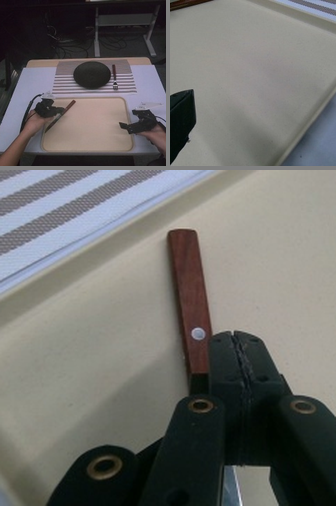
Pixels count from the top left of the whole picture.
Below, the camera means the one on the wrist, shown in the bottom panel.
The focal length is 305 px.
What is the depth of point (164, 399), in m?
0.13
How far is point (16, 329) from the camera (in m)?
0.13
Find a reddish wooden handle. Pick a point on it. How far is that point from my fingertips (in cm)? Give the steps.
Where the fingertips would meet: pixel (231, 358), depth ≈ 11.4 cm
Reddish wooden handle: pixel (189, 289), depth ≈ 14.7 cm
Ahead = object depth - fingertip depth = 14.7 - 11.4 = 3.3 cm
Right of the fingertips ≈ -1.7 cm
Down from the fingertips ≈ -3.1 cm
Total distance = √(ahead² + right² + down²) = √(3.3² + (-1.7)² + (-3.1)²) = 4.8 cm
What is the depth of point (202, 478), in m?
0.05
